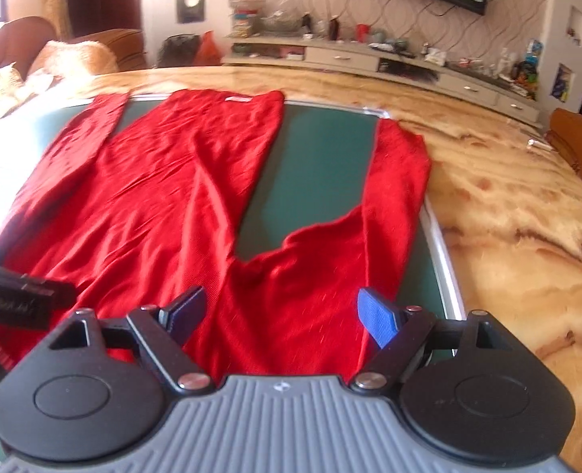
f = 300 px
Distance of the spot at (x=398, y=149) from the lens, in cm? 37.2
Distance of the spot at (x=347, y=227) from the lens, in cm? 25.7
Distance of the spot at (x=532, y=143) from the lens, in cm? 54.0
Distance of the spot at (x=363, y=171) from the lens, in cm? 33.2
